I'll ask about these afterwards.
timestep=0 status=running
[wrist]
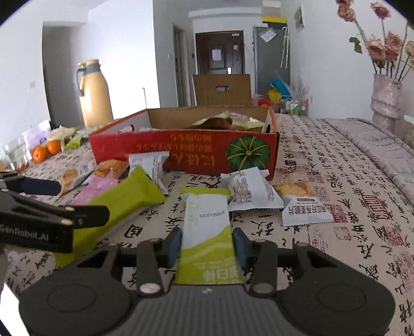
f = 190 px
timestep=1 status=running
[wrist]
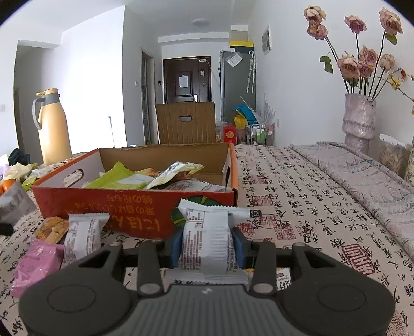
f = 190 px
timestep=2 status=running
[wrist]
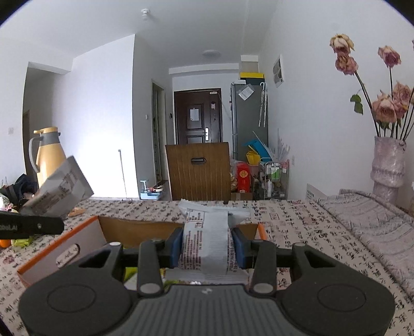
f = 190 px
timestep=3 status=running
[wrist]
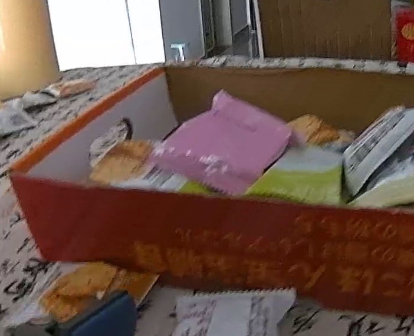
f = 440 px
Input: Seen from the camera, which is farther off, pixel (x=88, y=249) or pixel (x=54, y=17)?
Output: Pixel (x=54, y=17).
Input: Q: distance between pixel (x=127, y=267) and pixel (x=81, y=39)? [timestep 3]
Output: Around 304.8 cm.
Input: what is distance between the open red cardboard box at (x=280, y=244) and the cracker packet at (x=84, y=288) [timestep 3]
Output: Around 11.0 cm.
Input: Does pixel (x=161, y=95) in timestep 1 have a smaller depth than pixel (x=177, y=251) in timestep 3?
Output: No.
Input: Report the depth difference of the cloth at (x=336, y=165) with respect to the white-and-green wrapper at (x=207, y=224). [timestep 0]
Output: Around 15.6 cm.
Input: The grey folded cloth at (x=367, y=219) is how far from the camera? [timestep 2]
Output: Around 38.6 cm.
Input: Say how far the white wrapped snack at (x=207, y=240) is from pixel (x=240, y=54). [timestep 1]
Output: Around 321.3 cm.
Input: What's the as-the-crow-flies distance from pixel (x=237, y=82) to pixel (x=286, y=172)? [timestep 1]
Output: Around 279.7 cm.
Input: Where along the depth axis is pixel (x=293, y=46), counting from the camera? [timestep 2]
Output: Around 127.5 cm.
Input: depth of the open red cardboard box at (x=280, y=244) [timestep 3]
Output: Around 20.3 cm.
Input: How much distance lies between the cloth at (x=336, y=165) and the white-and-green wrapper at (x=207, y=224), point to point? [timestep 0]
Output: Around 29.4 cm.
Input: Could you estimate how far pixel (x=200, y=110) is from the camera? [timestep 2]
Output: Around 448.4 cm.
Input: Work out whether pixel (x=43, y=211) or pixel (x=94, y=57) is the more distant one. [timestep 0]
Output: Pixel (x=94, y=57).
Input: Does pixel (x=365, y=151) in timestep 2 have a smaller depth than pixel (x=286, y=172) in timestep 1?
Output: No.
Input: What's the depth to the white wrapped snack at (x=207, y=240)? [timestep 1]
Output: Around 12.0 cm.
